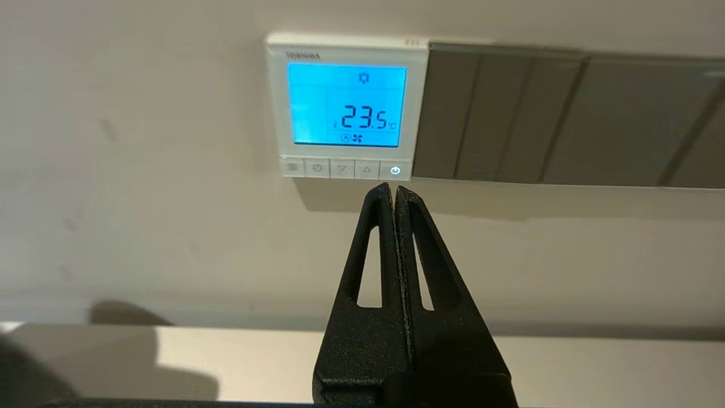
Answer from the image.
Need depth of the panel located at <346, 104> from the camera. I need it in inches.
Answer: about 8.4 in
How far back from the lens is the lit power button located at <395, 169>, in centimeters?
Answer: about 24.1 cm
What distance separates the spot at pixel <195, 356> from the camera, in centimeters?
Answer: about 33.2 cm
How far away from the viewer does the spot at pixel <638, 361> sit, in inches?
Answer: about 13.4 in
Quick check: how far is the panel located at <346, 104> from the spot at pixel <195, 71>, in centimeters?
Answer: about 9.3 cm
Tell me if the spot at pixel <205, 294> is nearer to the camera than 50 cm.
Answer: yes
